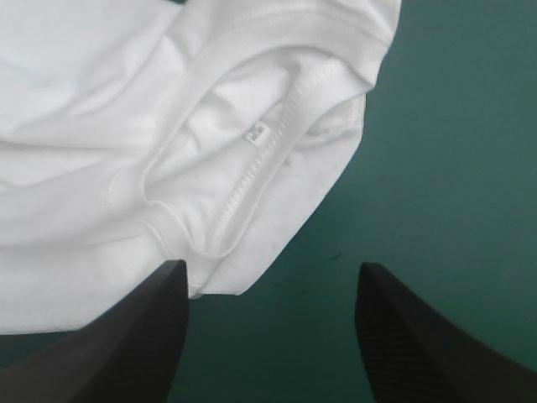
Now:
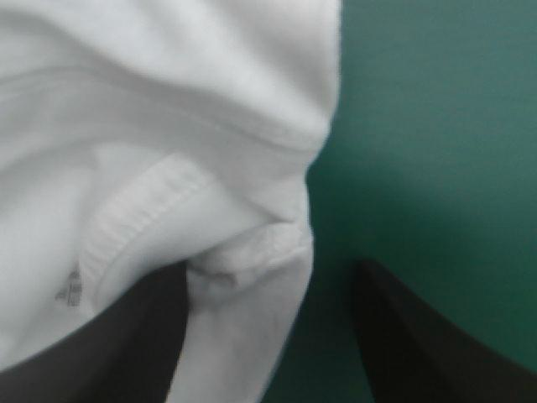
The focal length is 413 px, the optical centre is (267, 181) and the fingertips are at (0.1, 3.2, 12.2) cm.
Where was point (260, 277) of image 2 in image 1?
[343, 132]
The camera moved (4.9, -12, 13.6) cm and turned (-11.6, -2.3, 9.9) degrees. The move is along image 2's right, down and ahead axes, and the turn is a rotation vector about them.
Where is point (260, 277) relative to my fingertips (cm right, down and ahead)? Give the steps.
Same point in image 1: (343, 132)
Lens distortion: small
With the camera's turn undone = (343, 132) rotated by (11.6, 2.3, -9.9) degrees = (347, 29)
Disparity in y = 29 - 277 = -248 px
Pixels from centre = 29 - 181 = -152 px
Depth = (focal length * move down - pixels from centre * move ahead) / disparity = (413 * (-12) - (-152) * 13.6) / (-248) = (-4956 - (-2067.2)) / (-248) = -2888.8 / (-248) = 11.6 cm
Right of the camera = (x - centre x) * depth / focal length = (260 - 267) * 11.6 / 413 = -0.2 cm
Down from the camera = (y - centre y) * depth / focal length = (277 - 181) * 11.6 / 413 = 2.7 cm
From the fingertips = (right, down, depth) - fingertips = (-0.2, 2.7, 11.6) - (0.1, 3.2, 12.2) = (-0.3, -0.5, -0.6) cm
Between the fingers? yes
